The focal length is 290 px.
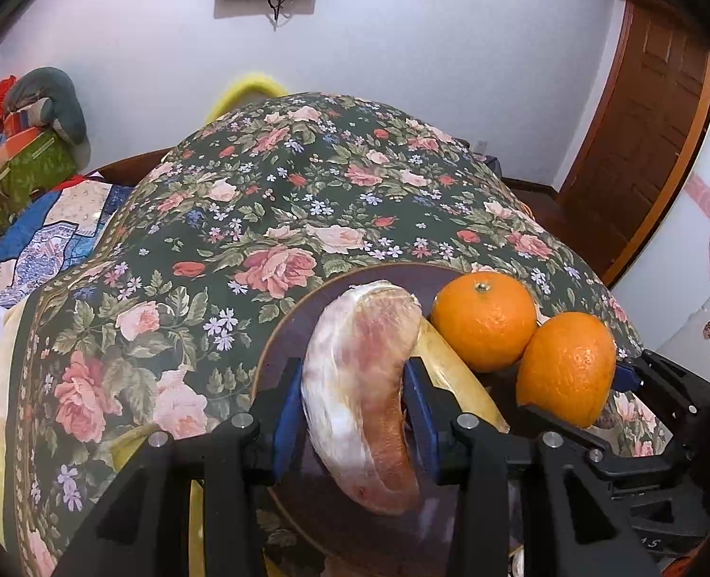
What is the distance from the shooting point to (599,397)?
0.304 feet

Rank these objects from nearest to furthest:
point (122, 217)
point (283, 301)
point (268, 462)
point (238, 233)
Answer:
point (268, 462), point (283, 301), point (238, 233), point (122, 217)

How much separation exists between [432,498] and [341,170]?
364 millimetres

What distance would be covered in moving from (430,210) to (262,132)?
290 mm

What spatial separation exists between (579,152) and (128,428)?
2442 mm

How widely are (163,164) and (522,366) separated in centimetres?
57.0

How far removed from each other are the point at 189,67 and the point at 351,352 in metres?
1.376

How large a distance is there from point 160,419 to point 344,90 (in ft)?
4.556

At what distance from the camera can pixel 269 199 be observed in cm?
30.1

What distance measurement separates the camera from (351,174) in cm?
36.5

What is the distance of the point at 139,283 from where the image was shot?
0.584 feet

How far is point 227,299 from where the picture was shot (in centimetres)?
17.9

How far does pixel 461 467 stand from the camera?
0.062 metres

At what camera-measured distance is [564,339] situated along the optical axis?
11.2 centimetres

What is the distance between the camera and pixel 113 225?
0.314 m

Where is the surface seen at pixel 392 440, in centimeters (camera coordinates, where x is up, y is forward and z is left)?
(-5.8, 9.9, -1.4)

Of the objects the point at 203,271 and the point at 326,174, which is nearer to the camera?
the point at 203,271

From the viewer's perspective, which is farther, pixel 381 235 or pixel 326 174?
pixel 326 174

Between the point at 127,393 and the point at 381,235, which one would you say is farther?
the point at 381,235

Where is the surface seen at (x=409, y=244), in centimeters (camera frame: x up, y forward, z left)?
(3.9, 25.5, -4.8)

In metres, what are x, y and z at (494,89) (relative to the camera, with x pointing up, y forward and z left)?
(1.091, 1.191, -0.757)

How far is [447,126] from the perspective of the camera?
53.42 inches

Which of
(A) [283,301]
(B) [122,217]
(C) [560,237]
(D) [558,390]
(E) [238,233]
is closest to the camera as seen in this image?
(D) [558,390]
